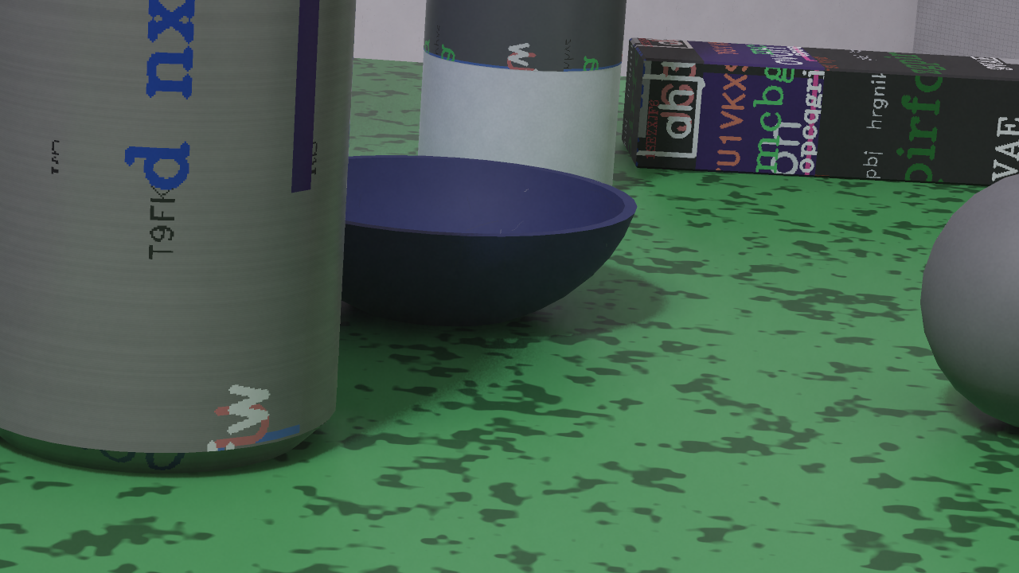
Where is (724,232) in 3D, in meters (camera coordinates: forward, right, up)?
(0.727, 0.062, 0.015)

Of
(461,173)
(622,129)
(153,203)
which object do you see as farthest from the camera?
(622,129)

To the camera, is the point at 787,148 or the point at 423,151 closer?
the point at 423,151

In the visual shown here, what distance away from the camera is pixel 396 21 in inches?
158.38

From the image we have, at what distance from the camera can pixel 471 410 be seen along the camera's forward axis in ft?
1.76

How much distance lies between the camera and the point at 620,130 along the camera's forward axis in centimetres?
88.1

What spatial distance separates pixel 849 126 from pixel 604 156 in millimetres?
99

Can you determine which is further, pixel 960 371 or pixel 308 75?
pixel 960 371

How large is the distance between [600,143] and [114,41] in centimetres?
31.5

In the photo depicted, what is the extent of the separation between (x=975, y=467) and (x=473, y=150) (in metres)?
0.26

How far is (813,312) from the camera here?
64.1cm

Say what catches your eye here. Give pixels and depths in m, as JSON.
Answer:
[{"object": "bowl", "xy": [472, 262], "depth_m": 0.577}]

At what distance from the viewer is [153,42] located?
45.7 cm

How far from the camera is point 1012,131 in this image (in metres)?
0.82

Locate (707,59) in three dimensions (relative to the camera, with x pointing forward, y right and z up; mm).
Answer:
(812, 63, 73)

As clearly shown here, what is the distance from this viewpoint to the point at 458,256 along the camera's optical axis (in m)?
0.57

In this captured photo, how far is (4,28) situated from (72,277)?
0.05 meters

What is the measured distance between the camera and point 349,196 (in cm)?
65.0
